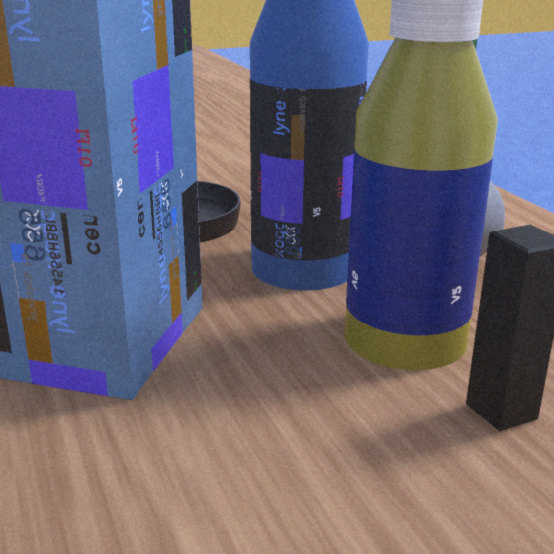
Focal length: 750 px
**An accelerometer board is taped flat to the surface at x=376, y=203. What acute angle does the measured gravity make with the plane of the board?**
About 0°

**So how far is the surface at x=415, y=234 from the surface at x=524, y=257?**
About 1.8 inches

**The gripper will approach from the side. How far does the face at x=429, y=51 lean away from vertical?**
About 24°

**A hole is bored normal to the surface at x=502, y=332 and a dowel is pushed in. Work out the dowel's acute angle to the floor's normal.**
About 90°

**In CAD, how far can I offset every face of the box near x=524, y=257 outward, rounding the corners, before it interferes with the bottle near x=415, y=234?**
About 0.9 inches

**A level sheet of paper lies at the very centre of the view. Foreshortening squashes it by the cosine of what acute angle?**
About 65°

